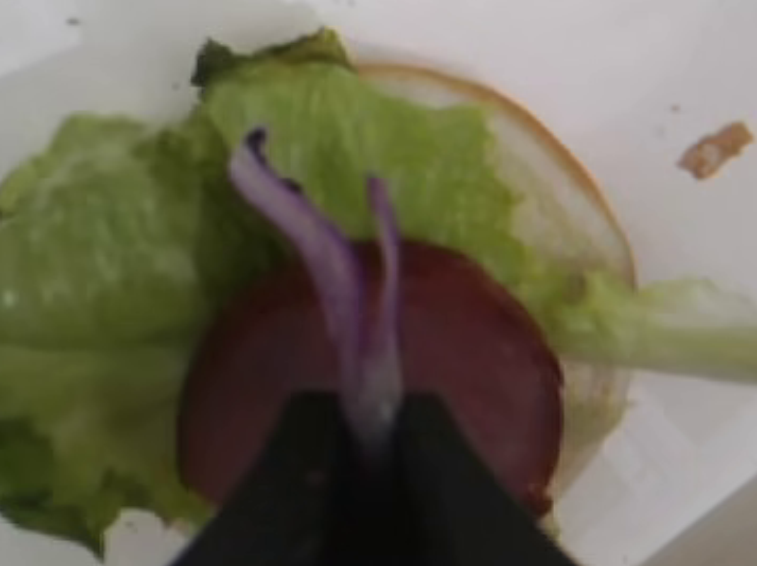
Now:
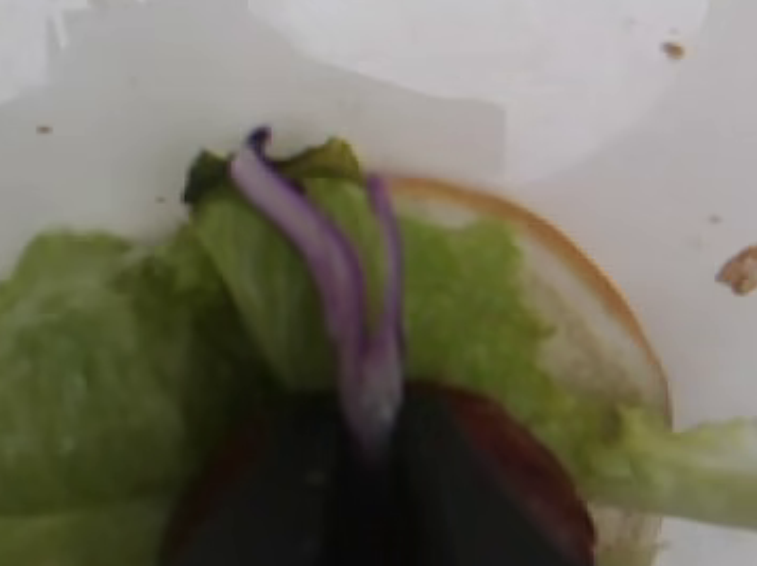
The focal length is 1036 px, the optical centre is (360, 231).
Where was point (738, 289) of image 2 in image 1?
[698, 174]
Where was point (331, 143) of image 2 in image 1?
[322, 32]
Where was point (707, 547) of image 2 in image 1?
[674, 421]
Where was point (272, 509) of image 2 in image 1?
on the gripper
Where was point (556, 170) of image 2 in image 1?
[532, 65]
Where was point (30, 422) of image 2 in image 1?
[64, 267]
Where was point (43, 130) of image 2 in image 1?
[71, 23]
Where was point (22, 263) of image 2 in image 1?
[54, 143]
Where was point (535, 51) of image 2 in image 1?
out of view
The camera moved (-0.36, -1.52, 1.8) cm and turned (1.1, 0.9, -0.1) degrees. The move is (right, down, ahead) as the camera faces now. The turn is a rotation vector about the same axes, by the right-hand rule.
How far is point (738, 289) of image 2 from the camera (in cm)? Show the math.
Same point in image 1: (698, 174)
Lens distortion: small
Corrected for the turn = (698, 174) rotated by (-1.1, -0.9, 0.1) degrees = (680, 195)
Parallax in y = 195 - 289 = -94 px
Pixels from centre = 195 - 231 = -36 px
Depth = (focal length * move down - pixels from centre * move ahead) / parallax = (1036 * (-1.52) - (-36) * 1.8) / (-94) = (-1574.72 - (-64.8)) / (-94) = -1509.92 / (-94) = 16.1 cm
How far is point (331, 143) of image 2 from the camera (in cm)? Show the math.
Same point in image 1: (322, 32)
Lens distortion: small
Corrected for the turn = (322, 32) rotated by (-1.1, -0.9, 0.1) degrees = (306, 52)
Parallax in y = 52 - 143 = -91 px
Pixels from centre = 52 - 231 = -179 px
Depth = (focal length * move down - pixels from centre * move ahead) / parallax = (1036 * (-1.52) - (-179) * 1.8) / (-91) = (-1574.72 - (-322.2)) / (-91) = -1252.52 / (-91) = 13.8 cm
